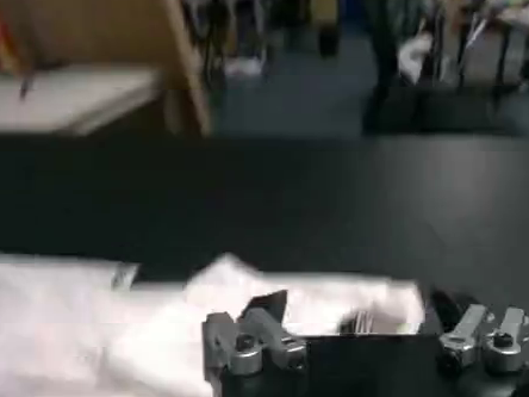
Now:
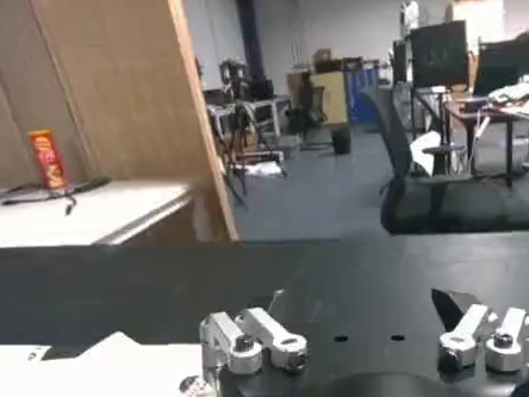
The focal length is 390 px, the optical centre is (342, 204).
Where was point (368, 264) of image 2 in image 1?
[339, 161]
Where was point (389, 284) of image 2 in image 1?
[357, 181]
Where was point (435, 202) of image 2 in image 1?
[418, 110]
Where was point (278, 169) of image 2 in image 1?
[259, 70]
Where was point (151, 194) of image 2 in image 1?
[117, 81]
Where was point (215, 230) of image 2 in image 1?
[187, 124]
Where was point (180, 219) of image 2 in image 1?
[150, 113]
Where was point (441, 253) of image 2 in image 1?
[413, 154]
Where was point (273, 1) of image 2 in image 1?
out of view
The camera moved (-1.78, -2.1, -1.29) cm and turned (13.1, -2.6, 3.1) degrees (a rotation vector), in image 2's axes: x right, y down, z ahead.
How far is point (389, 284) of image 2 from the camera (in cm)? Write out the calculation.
Same point in image 1: (357, 181)
Lens distortion: small
Corrected for the turn = (357, 181) rotated by (-13.1, 2.6, -3.1) degrees = (376, 270)
Shift in y = 270 − 284 = -14 px
Pixels from centre = 270 − 204 = 66 px
Depth = (focal length × move down − pixels from centre × move ahead) ÷ shift = (390 × (-2.1) − 66 × (-1.29)) ÷ (-14) = (-819 − (-85.14)) ÷ (-14) = -733.86 ÷ (-14) = 52.4 cm
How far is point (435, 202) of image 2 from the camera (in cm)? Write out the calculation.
Same point in image 1: (418, 110)
Lens distortion: small
Corrected for the turn = (418, 110) rotated by (-13.1, 2.6, -3.1) degrees = (431, 196)
Shift in y = 196 − 202 = -6 px, too small to triangulate
Estimated depth ≈ 155.7 cm
